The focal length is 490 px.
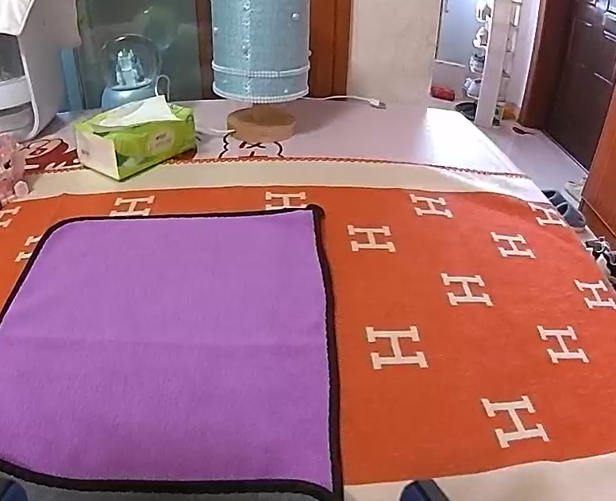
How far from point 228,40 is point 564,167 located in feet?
8.736

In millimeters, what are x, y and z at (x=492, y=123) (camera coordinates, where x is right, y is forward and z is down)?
(1247, 3029, -879)

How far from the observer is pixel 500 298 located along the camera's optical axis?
45.1 centimetres

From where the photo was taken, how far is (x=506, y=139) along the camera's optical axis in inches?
111.86

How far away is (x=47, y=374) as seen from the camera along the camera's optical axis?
0.325m

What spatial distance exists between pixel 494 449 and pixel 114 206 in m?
0.457

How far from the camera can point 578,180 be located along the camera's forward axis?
2527mm

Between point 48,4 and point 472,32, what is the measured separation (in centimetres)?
310.8

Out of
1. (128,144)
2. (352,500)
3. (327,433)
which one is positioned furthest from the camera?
(128,144)

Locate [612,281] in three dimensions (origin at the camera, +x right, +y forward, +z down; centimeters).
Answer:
(127.1, 173.2, 5.7)

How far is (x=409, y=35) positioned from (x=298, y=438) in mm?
741

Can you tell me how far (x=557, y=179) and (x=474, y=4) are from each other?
4.576 feet

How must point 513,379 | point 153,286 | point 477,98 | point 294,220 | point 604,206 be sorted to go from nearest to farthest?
1. point 513,379
2. point 153,286
3. point 294,220
4. point 604,206
5. point 477,98

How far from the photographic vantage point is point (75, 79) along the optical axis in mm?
794

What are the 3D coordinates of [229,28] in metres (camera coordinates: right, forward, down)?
(-0.088, 0.589, -0.296)

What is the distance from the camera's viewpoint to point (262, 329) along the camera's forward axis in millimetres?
383

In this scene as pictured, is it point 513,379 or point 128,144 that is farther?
point 128,144

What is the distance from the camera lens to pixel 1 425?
28.2 centimetres

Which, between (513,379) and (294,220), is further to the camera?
(294,220)

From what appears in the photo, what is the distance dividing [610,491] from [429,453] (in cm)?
16.1

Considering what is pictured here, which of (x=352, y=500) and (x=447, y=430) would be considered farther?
(x=447, y=430)

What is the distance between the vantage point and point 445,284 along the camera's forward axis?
18.01 inches

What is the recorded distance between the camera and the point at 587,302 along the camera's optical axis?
464mm
